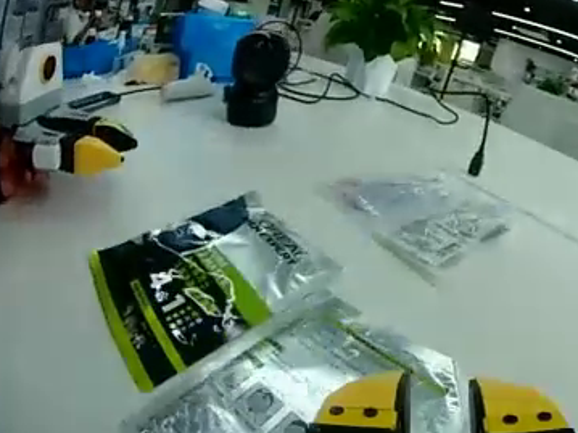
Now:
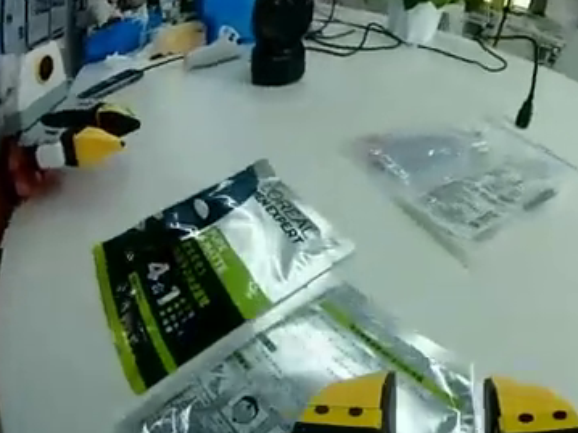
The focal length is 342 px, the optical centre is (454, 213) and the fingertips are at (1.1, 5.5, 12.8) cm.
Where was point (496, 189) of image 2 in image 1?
[456, 225]
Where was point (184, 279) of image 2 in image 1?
[188, 289]
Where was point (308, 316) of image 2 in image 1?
[309, 324]
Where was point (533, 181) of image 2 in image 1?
[487, 219]
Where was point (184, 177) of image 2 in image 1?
[174, 200]
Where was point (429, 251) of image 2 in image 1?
[403, 275]
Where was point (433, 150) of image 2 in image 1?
[400, 193]
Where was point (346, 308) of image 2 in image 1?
[344, 318]
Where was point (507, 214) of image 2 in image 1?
[467, 246]
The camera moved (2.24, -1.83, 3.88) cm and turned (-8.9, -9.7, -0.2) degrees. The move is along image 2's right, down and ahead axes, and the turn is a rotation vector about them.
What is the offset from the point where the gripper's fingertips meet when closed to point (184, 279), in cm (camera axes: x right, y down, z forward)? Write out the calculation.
Same point in image 1: (188, 289)
Lens distortion: too large to triangulate
Depth by eye ≈ 14.5 cm
Right of the camera ≈ -15.2 cm
Down from the camera ≈ 3.7 cm
Offset = (right, down, depth) − fingertips = (-15.2, 3.7, 14.5) − (1.1, 5.5, 12.8) = (-16.3, -1.8, 1.7) cm
Would closing now pinch that exact spot? no
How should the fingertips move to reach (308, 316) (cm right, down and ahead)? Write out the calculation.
Same point in image 1: (309, 324)
Lens distortion: noticeable, but triangulation still works here
With the camera's turn undone = (309, 324) rotated by (8.9, 9.7, 0.2) degrees = (377, 263)
Shift in x = 377 − 308 = 69 px
Pixels from centre = 377 − 454 = -77 px
Depth = (focal length × move right − pixels from centre × move ahead) ÷ shift = (342 × 2.24 − (-77) × 3.88) ÷ 69 = (766.08 − (-298.76)) ÷ 69 = 1064.84 ÷ 69 = 15.4 cm
Right of the camera ≈ -7.3 cm
Down from the camera ≈ 5.1 cm
Offset = (right, down, depth) − fingertips = (-7.3, 5.1, 15.4) − (1.1, 5.5, 12.8) = (-8.4, -0.4, 2.6) cm
Would closing now pinch that exact spot? no
